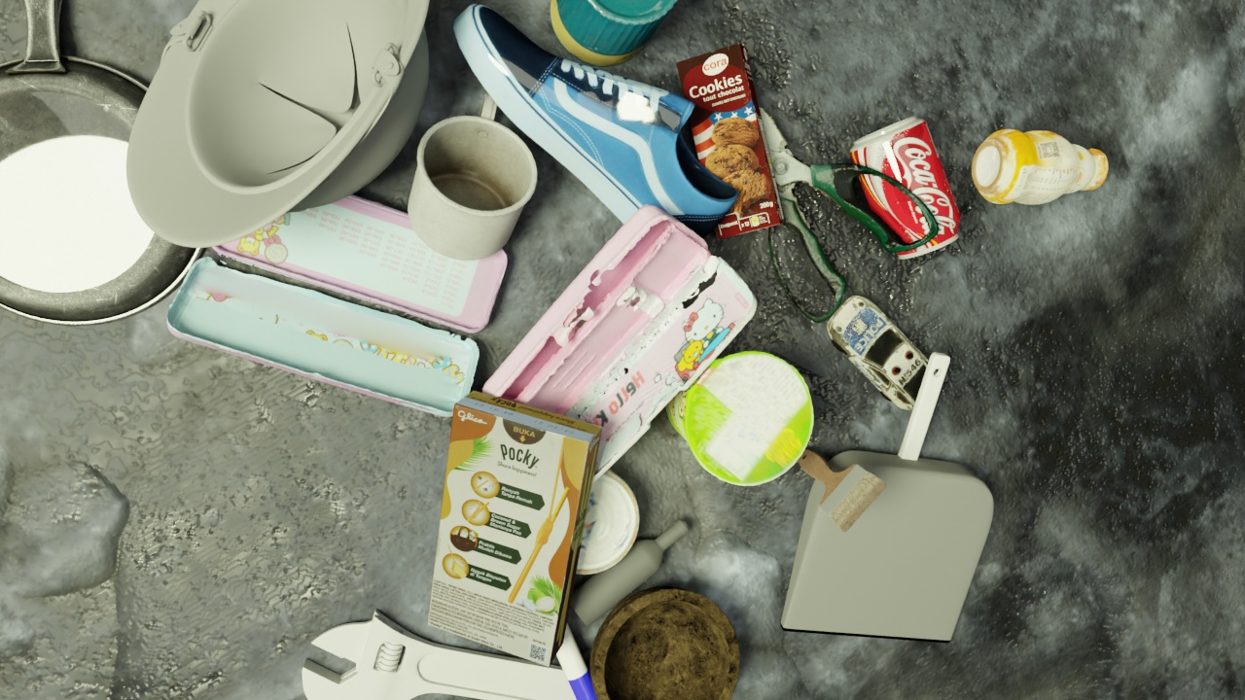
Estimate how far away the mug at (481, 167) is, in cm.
65.4
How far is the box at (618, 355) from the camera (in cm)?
64.5
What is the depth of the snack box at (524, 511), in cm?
65.7
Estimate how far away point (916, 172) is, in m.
0.705
